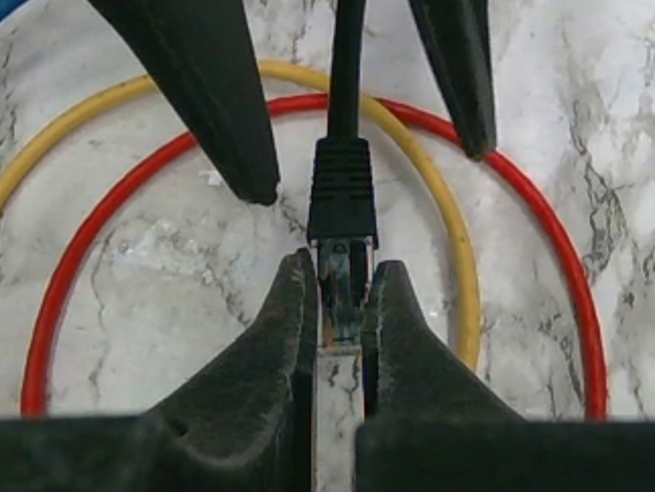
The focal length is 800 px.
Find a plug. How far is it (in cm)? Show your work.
Position in the image: (340, 216)
Endpoints: (310, 242), (377, 242)
Size in the image = 377 - 310 = 67 px
Actual size: about 1.2 cm
Depth = focal length * actual size / size in the image = 800 * 1.2 / 67 = 14.3 cm
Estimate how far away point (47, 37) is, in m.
0.288
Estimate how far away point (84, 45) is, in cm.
28.7
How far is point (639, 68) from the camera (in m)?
0.291
